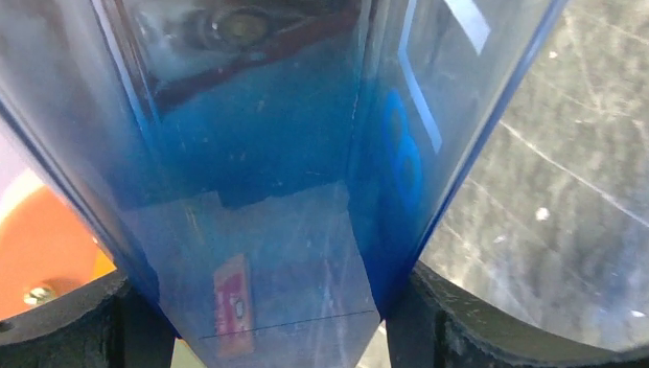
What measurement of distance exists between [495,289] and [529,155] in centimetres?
8.4

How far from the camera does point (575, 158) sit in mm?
256

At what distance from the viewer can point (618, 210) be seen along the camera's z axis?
0.767ft

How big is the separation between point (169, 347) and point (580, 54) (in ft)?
0.877

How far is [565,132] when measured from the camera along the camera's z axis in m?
0.263

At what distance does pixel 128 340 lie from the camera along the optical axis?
0.090 metres

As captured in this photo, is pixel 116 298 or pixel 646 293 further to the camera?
pixel 646 293

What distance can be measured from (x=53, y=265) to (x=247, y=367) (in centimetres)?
27.2

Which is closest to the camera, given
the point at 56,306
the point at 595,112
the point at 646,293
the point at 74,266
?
the point at 56,306

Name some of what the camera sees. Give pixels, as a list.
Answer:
- bottle (281,181)

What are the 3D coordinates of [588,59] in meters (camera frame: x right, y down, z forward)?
(0.150, -0.071, 0.262)

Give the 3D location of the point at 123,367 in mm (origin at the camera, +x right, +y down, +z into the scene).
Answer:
(-40, 37, 88)

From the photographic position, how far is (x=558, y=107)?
10.62 inches

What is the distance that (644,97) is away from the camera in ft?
0.773

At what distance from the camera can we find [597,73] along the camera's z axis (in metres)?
0.256

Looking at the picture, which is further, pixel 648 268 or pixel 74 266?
pixel 74 266

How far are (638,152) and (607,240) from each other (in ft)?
0.154

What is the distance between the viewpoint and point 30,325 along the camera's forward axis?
0.072 m
